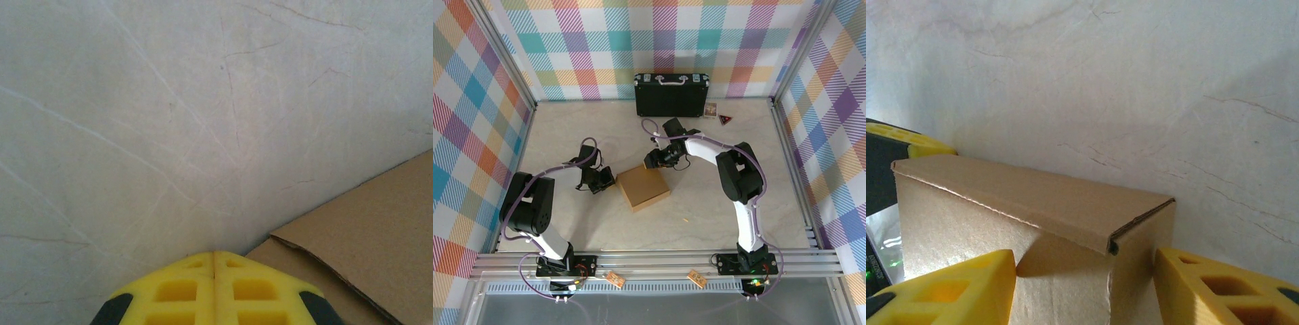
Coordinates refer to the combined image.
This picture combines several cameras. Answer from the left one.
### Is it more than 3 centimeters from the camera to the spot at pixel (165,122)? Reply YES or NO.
YES

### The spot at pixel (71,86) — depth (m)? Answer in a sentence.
The spot at pixel (71,86) is at a depth of 0.056 meters.

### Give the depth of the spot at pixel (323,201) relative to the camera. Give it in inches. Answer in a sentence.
Along the camera's viewing axis, the spot at pixel (323,201) is 4.4 inches out.

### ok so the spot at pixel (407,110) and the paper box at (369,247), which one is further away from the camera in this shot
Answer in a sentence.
Of the spot at pixel (407,110) and the paper box at (369,247), the one sitting further away is the spot at pixel (407,110).

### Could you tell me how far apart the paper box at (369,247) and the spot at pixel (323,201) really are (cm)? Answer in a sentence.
The segment joining the paper box at (369,247) and the spot at pixel (323,201) has a length of 3.1 centimeters.

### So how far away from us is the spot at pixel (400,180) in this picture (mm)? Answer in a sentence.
In this image, the depth of the spot at pixel (400,180) is roughly 119 millimeters.

